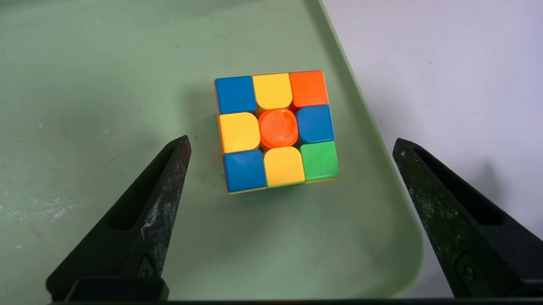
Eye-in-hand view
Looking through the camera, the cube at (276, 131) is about 0.132 m away.
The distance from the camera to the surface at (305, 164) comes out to 0.132 m.
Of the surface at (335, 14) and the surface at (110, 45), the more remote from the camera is the surface at (335, 14).
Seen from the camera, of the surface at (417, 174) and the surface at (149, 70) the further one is the surface at (149, 70).
